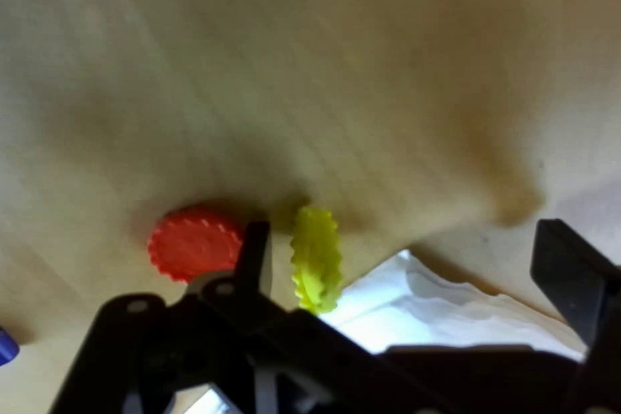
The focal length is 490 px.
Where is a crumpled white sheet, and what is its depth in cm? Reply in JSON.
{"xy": [450, 317], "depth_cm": 18.2}
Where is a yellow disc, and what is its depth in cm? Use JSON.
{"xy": [317, 260], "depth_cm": 14.7}
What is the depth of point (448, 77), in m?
0.127
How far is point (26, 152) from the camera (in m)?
0.138
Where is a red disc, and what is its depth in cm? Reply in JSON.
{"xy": [194, 245], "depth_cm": 15.6}
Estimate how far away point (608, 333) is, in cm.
9.1
